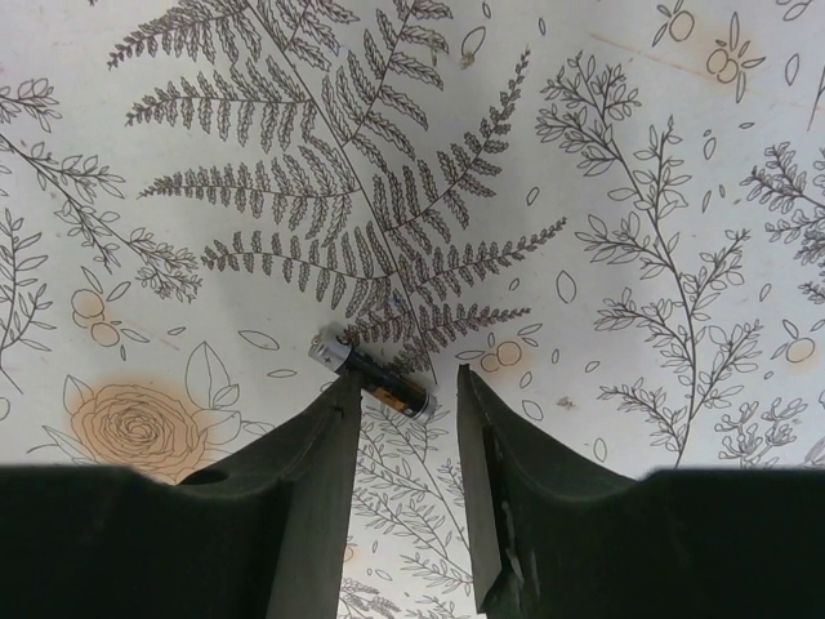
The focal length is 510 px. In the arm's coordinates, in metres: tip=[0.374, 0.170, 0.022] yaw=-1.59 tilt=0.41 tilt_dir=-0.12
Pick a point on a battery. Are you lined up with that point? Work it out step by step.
Battery: pixel (330, 348)
Going straight down, the gripper lands at: (407, 363)
Gap right in the picture ≈ -0.024 m
Gap up in the picture ≈ 0.006 m
Picture right, in the arm's axes = (cos(yaw), sin(yaw)) = (cos(-1.59), sin(-1.59)) = (-0.019, -1.000)
Picture up, in the arm's axes = (-sin(yaw), cos(yaw)) = (1.000, -0.019)
Move = gap right × picture right + gap up × picture up = -0.024 × (-0.019, -1.000) + 0.006 × (1.000, -0.019) = (0.006, 0.024) m
Target = tip + move = (0.374, 0.170) + (0.006, 0.024) = (0.380, 0.194) m
Length of the move = √(0.006² + 0.024²) = 0.025 m
Lined up (within 0.02 m)? 0.025 ≥ 0.02, so no
